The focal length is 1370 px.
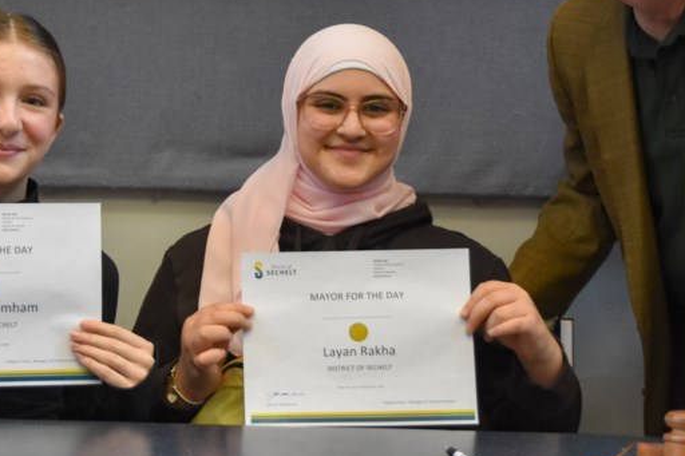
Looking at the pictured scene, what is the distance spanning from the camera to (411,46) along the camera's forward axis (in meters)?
3.23

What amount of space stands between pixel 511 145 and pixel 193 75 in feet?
2.54

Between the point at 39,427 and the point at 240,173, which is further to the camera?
the point at 240,173

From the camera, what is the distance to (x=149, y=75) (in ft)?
10.5

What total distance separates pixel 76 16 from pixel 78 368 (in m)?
1.30

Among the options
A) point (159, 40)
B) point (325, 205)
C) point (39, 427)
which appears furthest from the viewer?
point (159, 40)

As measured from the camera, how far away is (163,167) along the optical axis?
323cm

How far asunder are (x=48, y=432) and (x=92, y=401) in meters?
0.33

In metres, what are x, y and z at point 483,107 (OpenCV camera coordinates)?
(0.33, -0.29, 3.25)

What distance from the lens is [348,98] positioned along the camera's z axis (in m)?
2.60

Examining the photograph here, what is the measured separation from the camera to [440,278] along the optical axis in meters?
2.16

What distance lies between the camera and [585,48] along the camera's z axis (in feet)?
9.20

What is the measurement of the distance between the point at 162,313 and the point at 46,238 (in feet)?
1.93

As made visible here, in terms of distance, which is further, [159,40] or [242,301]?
[159,40]

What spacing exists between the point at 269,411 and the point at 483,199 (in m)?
1.32

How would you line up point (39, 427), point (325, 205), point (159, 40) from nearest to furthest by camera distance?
1. point (39, 427)
2. point (325, 205)
3. point (159, 40)

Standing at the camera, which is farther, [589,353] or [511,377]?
[589,353]

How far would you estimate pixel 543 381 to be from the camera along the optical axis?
2387mm

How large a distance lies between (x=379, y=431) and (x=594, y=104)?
0.97 meters

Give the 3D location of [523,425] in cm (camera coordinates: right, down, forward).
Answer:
(32, 35, 245)

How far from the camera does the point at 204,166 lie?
3236mm

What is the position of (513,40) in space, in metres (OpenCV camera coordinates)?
(0.40, -0.44, 3.24)

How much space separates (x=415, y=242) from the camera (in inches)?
107
